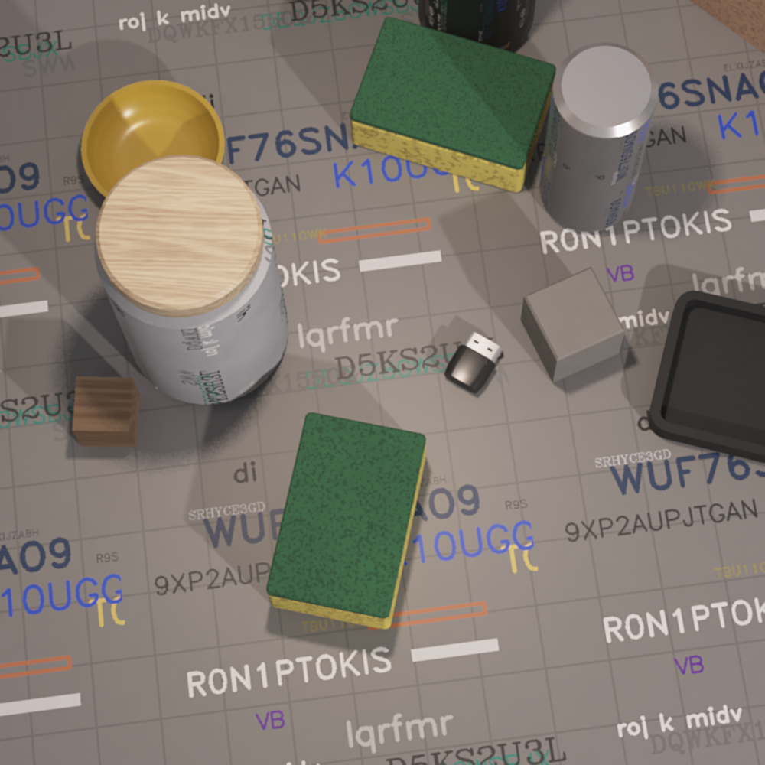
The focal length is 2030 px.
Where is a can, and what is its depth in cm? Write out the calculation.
Position in the image: (597, 135)
Edges: (547, 130), (645, 144)
Size in pixels = √((645 - 547)² + (144 - 130)²) = 99 px
True size ≈ 5.1 cm
Depth = focal length · true size / size in pixels = 2030 · 5.1 / 99 = 104.6 cm
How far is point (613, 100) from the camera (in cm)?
101.9
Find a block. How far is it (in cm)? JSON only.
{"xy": [571, 324], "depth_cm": 108.2}
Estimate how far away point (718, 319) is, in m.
1.12
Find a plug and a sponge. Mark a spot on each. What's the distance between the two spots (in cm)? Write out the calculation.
Plug: pixel (473, 362), depth ≈ 110.7 cm
Sponge: pixel (346, 520), depth ≈ 105.7 cm
Difference across the image ≈ 10.7 cm
Depth difference = 110.7 - 105.7 = 5.0 cm
Total distance = √(difference across the image² + depth difference²) = √(10.7² + 5.0²) = 11.8 cm
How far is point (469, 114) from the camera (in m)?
1.12
